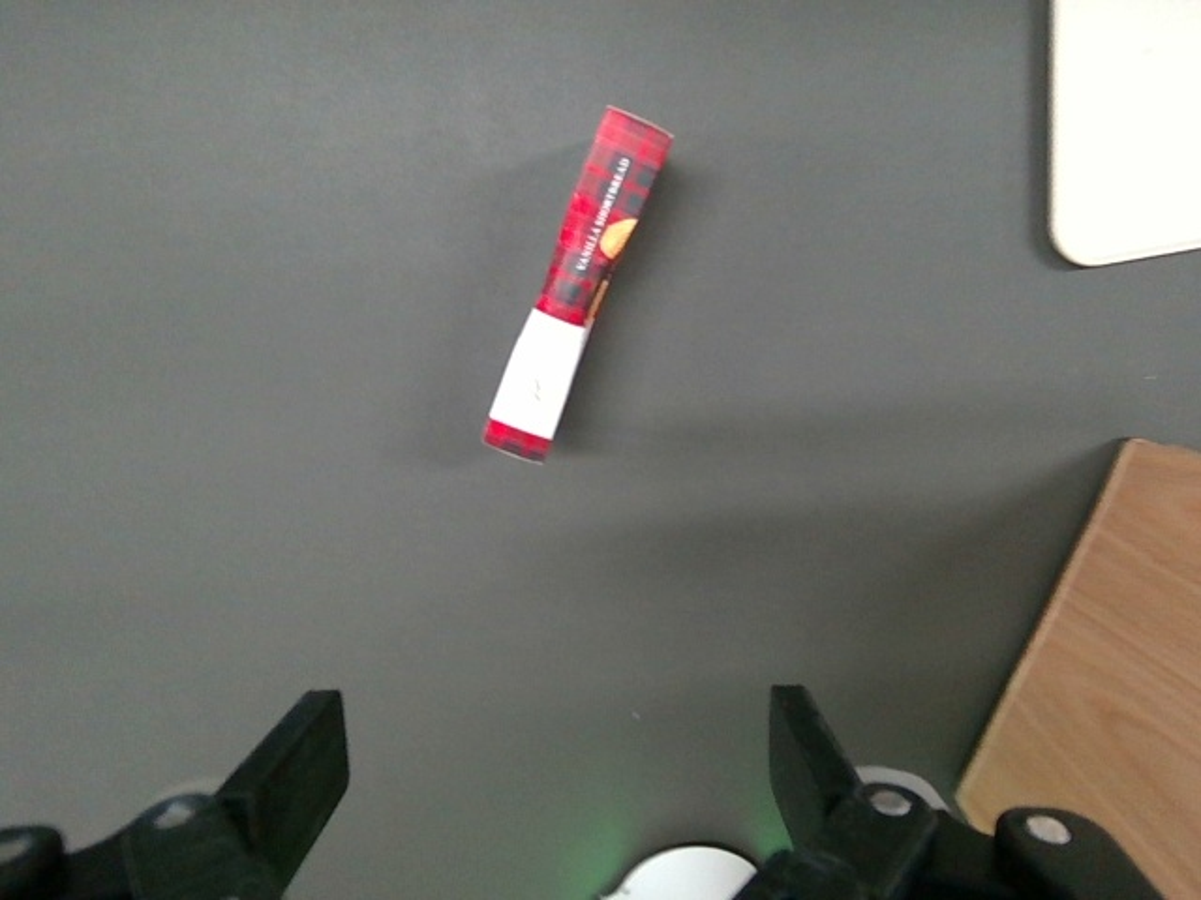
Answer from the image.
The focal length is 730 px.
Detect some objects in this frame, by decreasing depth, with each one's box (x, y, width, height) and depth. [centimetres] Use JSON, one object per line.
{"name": "wooden board", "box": [957, 441, 244, 459], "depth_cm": 51.3}
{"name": "white rectangular board", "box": [1049, 0, 152, 266], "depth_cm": 49.8}
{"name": "red plaid stick packet", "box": [482, 107, 190, 356], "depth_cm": 40.8}

